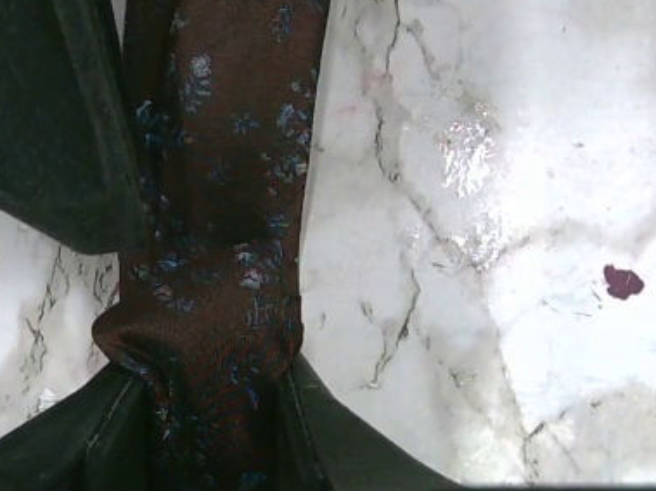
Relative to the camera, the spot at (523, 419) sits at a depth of 16.4 centimeters.
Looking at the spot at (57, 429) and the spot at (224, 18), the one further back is the spot at (224, 18).
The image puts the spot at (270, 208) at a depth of 15.3 centimeters.
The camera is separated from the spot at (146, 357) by 12.2 centimeters.
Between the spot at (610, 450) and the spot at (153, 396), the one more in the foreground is the spot at (153, 396).
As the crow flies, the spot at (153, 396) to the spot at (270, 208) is 5.3 centimeters.
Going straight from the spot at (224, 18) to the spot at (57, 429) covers 10.1 centimeters.
